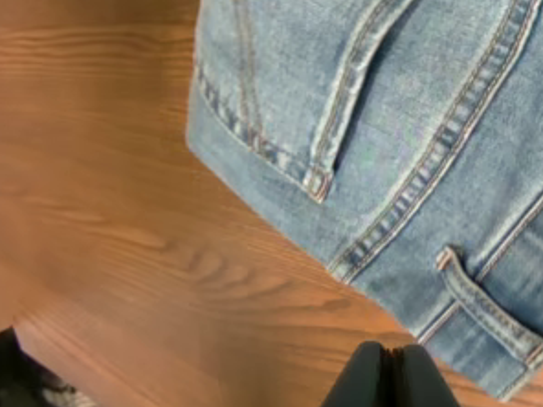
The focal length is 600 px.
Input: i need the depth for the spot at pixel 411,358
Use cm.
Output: Depth: 8.4 cm.
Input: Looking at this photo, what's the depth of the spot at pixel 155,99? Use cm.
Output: Maybe 42.1 cm.
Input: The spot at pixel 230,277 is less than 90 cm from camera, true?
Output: yes
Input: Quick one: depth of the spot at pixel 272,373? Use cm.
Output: I'd estimate 43.9 cm.
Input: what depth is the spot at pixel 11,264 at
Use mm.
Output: The spot at pixel 11,264 sits about 797 mm away.
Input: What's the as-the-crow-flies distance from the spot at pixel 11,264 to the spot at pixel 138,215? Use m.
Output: Roughly 0.365 m in a straight line.
